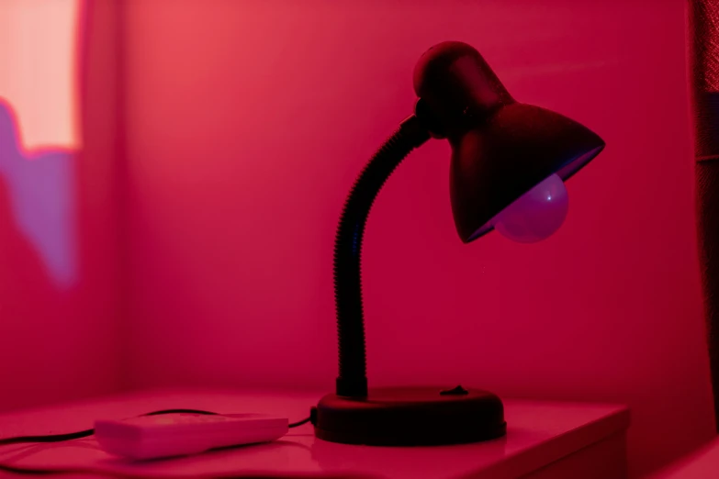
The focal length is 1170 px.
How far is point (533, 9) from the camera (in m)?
1.303
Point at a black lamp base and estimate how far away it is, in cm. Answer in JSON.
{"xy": [410, 417], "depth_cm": 94.7}
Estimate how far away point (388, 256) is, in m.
1.369
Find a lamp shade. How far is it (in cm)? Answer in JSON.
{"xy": [493, 136], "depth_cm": 92.7}
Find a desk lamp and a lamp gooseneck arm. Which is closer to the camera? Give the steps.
Desk lamp: at (482, 201), depth ≈ 91.7 cm
Lamp gooseneck arm: at (353, 252), depth ≈ 104.6 cm
Compare the depths: 91.7 < 104.6
Closer to the camera: desk lamp
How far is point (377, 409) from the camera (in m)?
0.957
